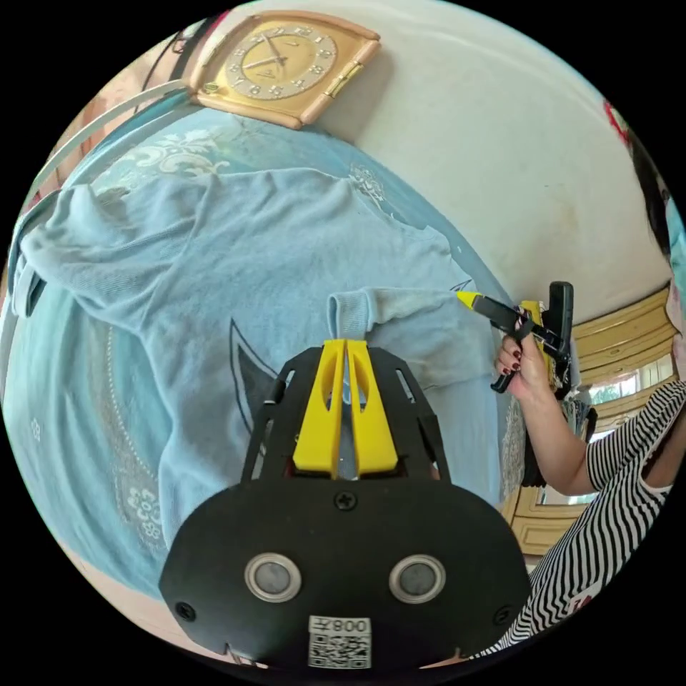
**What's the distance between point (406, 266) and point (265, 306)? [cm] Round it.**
Around 30 cm.

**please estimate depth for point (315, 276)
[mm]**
Maybe 254 mm.

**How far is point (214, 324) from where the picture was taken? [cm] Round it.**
Somewhere near 19 cm.

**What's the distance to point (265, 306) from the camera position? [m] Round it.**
Somewhere near 0.21 m.

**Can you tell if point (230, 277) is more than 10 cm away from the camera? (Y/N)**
Y

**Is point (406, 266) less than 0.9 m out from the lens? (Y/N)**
Y

